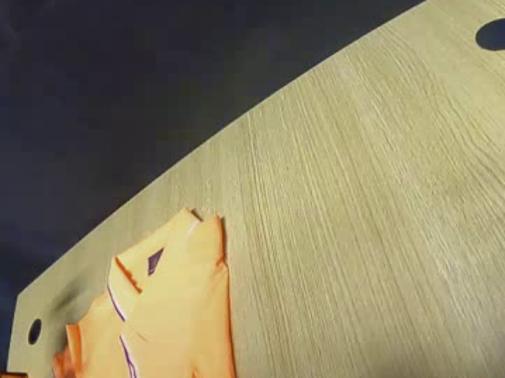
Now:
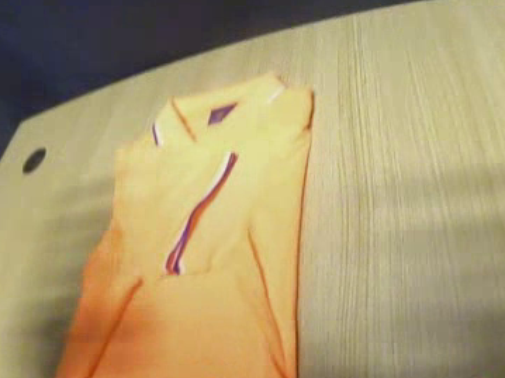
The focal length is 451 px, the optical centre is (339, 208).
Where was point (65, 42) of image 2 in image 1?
[12, 219]
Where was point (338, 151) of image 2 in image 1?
[252, 275]
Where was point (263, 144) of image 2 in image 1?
[188, 285]
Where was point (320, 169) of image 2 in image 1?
[241, 299]
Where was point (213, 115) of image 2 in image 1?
[150, 263]
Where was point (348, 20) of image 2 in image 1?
[241, 119]
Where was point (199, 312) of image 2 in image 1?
out of view
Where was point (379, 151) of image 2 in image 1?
[286, 266]
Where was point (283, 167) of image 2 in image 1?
[210, 306]
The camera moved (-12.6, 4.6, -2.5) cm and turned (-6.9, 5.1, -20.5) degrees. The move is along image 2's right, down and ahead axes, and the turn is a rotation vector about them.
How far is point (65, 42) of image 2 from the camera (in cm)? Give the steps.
Match in image 1: (12, 219)
Lens distortion: too large to triangulate
Depth ~ 57.5 cm
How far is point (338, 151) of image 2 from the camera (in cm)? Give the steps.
Match in image 1: (252, 275)
Lens distortion: too large to triangulate
Depth ~ 42.8 cm
